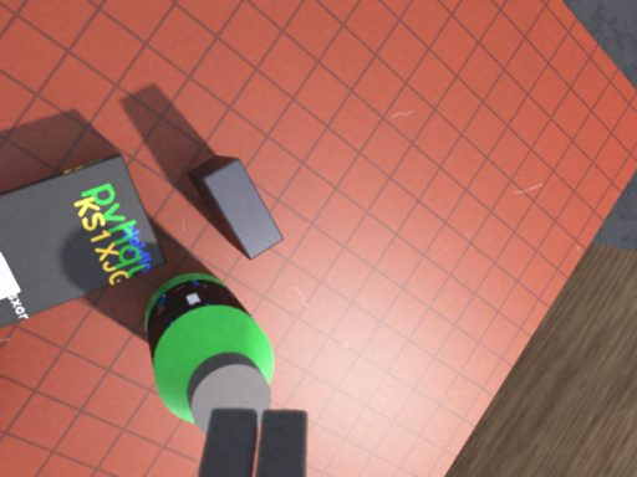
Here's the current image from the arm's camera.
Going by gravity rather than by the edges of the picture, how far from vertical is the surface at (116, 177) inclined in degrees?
90 deg
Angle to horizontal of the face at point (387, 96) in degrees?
0 deg
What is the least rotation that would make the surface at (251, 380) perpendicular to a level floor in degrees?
90 deg
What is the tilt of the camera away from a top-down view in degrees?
23 deg
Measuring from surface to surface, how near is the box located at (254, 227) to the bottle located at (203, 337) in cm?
2 centimeters
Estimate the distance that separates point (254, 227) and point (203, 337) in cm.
6 centimeters
